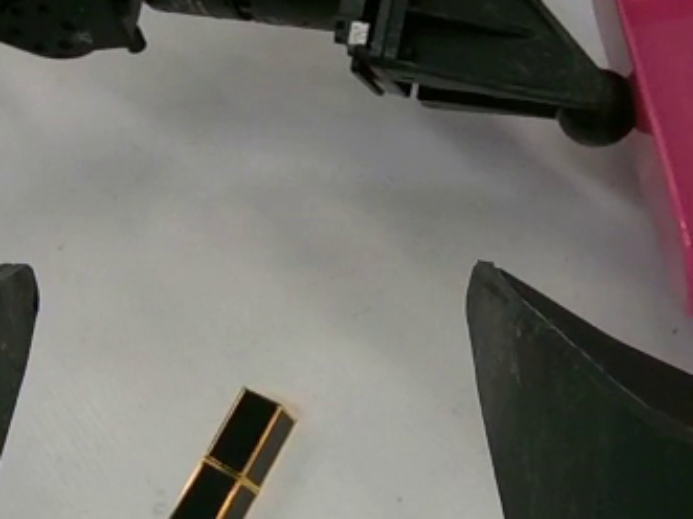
Prompt: quick q: the spot at pixel x=51, y=492 farther from cam than the spot at pixel x=250, y=107?
Response: No

Prompt: I'd like to know which is nearer the camera: the spot at pixel x=438, y=63 or the spot at pixel x=126, y=304.
Response: The spot at pixel x=438, y=63

Prompt: What depth does the camera see the spot at pixel x=164, y=258 at?
Response: 46.0 centimetres

Prompt: Camera-to-spot at pixel x=279, y=402 range?
Response: 40.0 centimetres

Prompt: How far away from the viewer does the spot at pixel x=639, y=222 sit?
Response: 39.8 centimetres

